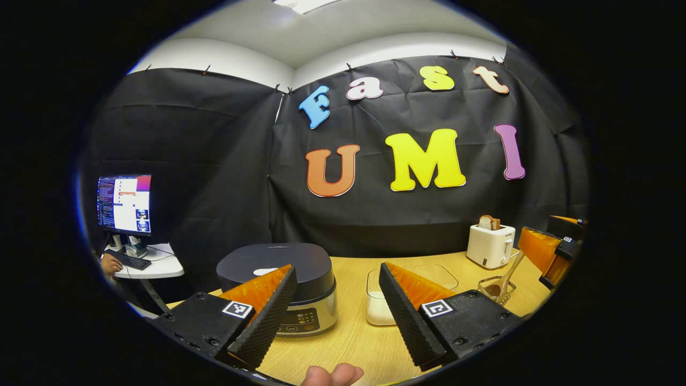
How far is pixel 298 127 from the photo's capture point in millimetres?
980

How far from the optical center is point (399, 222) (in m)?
0.674

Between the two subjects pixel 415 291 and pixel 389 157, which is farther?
pixel 389 157

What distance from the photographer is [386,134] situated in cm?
71.2

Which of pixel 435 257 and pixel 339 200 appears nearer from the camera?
pixel 435 257

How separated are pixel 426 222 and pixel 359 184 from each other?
1.159 ft

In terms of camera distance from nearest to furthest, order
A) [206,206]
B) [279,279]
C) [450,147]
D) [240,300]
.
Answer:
[240,300]
[279,279]
[450,147]
[206,206]

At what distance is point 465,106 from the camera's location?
1.696ft

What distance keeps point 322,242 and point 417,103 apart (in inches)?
35.45

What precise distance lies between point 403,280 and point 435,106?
811 millimetres

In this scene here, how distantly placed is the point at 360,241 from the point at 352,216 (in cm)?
13.4

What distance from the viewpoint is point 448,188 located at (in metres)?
0.582

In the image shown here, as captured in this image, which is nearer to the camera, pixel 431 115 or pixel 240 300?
pixel 240 300

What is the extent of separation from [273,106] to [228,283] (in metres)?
1.252

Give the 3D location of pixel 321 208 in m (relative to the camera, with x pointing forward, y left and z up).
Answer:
(0.827, 0.098, -0.077)

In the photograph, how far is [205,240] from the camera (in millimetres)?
668

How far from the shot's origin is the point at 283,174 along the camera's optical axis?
94.5 centimetres

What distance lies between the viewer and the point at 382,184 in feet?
2.365

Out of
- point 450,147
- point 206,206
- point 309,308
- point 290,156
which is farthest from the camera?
point 290,156

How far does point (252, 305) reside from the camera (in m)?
0.073

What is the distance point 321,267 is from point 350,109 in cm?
87.9

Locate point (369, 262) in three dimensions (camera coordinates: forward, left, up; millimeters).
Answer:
(660, -119, -325)

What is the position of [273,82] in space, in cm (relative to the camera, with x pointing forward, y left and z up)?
(135.3, 73.0, 137.3)
